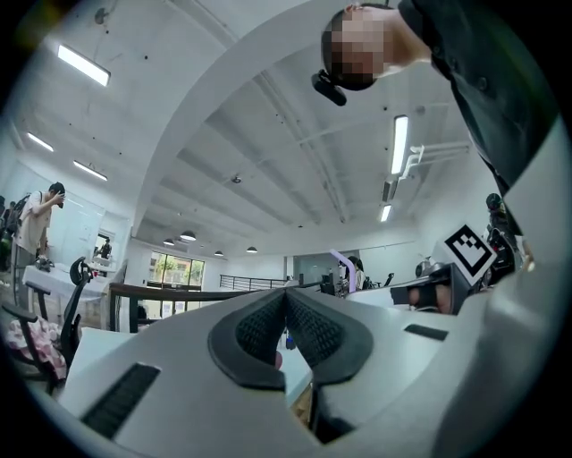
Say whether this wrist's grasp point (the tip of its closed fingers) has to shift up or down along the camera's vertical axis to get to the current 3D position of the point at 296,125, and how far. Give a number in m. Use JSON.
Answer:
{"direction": "up", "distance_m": 1.420}

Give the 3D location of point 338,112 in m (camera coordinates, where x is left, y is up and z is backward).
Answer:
(-0.717, 1.537, -1.426)

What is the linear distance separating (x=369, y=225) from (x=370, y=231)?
8.15 inches

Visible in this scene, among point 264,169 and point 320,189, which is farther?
point 320,189

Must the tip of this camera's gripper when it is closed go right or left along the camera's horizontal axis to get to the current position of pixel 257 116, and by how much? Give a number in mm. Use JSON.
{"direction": "left", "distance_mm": 411}

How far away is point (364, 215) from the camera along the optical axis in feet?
14.41

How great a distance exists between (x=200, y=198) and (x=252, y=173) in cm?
193.6

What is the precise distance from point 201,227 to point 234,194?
2.95 m

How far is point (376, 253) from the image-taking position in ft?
13.41

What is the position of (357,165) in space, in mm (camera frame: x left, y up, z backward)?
(-1448, 1196, -2359)

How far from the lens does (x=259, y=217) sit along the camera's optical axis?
5050mm

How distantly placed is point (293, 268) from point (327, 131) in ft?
16.96

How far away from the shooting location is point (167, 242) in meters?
4.20

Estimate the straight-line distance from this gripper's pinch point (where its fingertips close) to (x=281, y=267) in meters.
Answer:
5.82

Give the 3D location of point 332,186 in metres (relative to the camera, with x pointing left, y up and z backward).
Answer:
(-1.044, 0.880, -2.841)

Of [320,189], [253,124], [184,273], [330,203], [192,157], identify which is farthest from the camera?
[184,273]

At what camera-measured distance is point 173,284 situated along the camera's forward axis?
4818 millimetres

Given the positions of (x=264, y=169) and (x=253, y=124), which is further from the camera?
(x=264, y=169)

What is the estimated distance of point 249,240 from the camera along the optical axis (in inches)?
257.15

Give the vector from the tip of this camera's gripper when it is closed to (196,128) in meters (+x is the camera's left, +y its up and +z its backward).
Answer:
(0.597, 0.701, -0.568)

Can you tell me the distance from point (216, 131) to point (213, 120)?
0.18 metres

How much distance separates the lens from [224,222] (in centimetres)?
513.6

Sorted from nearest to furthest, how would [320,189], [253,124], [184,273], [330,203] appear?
1. [253,124]
2. [320,189]
3. [330,203]
4. [184,273]

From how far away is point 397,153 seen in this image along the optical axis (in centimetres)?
138.6

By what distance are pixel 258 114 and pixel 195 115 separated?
1407mm

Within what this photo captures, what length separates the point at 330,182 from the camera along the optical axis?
8.931 ft

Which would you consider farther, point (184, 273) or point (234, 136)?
point (184, 273)
